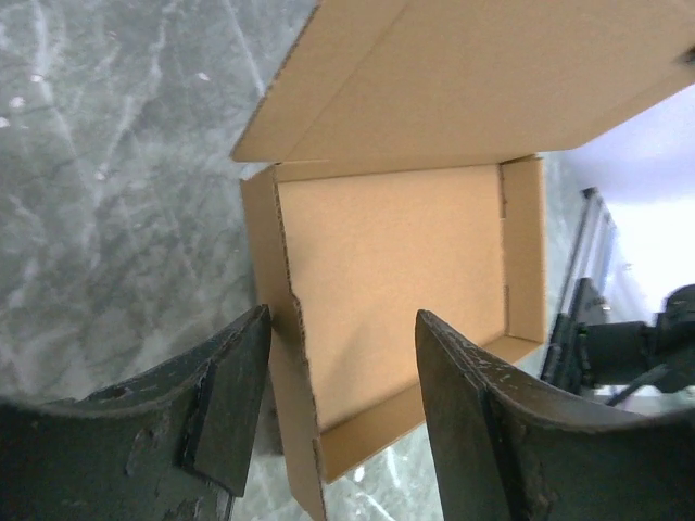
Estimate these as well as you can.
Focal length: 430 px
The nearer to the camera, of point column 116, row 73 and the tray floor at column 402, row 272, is point column 116, row 73.
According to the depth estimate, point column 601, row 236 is 23.3 in from the camera.
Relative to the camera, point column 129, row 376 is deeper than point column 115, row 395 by 3.7 in.
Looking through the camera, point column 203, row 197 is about 8.0 in away.
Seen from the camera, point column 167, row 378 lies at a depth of 3.3 in.
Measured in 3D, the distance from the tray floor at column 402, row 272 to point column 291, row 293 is 4.3 in.
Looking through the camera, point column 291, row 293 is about 5.9 in away.
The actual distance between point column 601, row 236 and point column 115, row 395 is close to 25.8 in.
